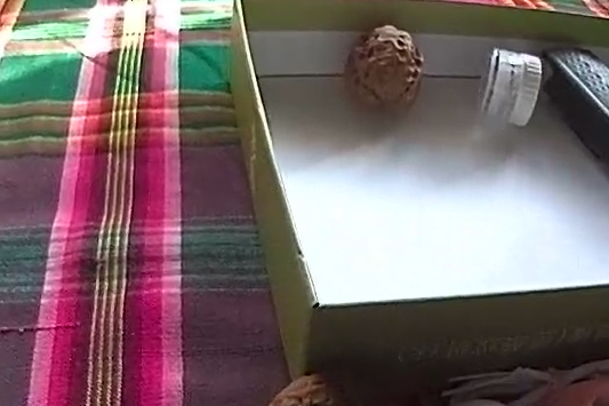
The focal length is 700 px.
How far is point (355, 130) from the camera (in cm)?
23.7
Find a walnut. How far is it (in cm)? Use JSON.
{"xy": [386, 61], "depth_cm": 22.8}
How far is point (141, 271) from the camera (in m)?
0.182
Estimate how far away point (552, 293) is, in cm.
15.3
